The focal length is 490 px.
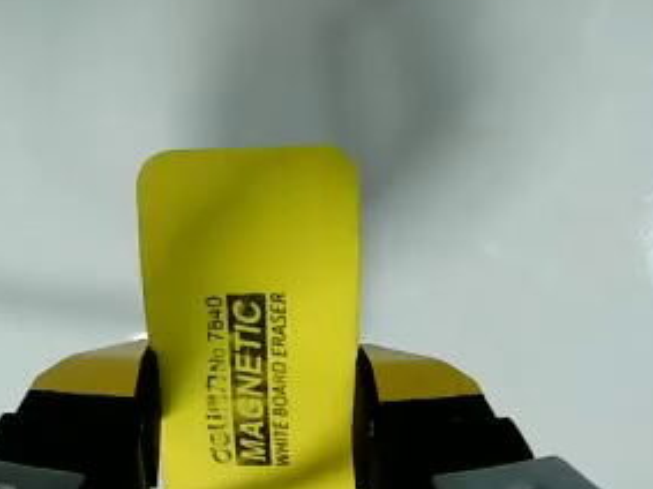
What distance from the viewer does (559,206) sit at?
0.194m

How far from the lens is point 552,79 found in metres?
0.182

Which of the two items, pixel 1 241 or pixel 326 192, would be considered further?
pixel 1 241

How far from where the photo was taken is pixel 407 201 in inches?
7.25

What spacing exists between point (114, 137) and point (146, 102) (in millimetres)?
18

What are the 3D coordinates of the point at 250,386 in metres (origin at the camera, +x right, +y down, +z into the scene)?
(-0.015, 0.030, 0.097)

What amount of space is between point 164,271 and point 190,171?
0.021 m

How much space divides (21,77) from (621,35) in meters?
0.264

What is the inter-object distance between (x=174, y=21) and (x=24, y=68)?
0.213 feet

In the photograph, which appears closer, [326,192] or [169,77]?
[326,192]

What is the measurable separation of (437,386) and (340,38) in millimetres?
130

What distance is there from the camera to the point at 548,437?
0.220 m

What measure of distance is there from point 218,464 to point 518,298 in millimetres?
147

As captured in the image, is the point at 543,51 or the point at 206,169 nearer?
the point at 206,169

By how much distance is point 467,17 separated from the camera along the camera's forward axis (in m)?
0.172

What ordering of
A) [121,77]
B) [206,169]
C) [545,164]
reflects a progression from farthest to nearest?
[545,164] → [121,77] → [206,169]

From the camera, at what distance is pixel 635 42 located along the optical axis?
184 millimetres

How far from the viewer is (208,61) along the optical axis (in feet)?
0.538

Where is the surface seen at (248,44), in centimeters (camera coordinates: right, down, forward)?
(-2.8, -7.2, 16.4)

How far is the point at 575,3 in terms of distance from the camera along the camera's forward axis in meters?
0.176

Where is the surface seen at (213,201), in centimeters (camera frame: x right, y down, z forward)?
(-2.2, -0.8, 9.2)

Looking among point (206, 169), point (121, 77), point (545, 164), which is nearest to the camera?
point (206, 169)

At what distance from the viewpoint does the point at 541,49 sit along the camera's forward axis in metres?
0.178
